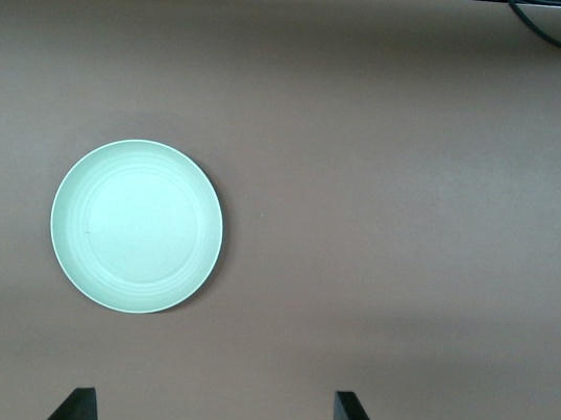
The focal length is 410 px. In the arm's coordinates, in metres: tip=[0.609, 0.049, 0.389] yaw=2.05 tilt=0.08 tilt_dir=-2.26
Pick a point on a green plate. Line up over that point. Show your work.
Green plate: pixel (137, 214)
Going straight down, the gripper lands at: (244, 283)
Gap right in the image ≈ -0.143 m
Gap up in the image ≈ 0.096 m
Image right, in the arm's axes = (cos(yaw), sin(yaw)) = (cos(2.05), sin(2.05)) = (-0.461, 0.887)
Image up, in the arm's axes = (-sin(yaw), cos(yaw)) = (-0.887, -0.461)
Move = gap right × image right + gap up × image up = -0.143 × (-0.461, 0.887) + 0.096 × (-0.887, -0.461) = (-0.019, -0.171) m
New position = tip + move = (0.609, 0.049) + (-0.019, -0.171) = (0.590, -0.122) m
Distance to move = √((-0.019)² + (-0.171)²) = 0.172 m
Already lined up (within 0.02 m)? 0.172 ≥ 0.02, so no
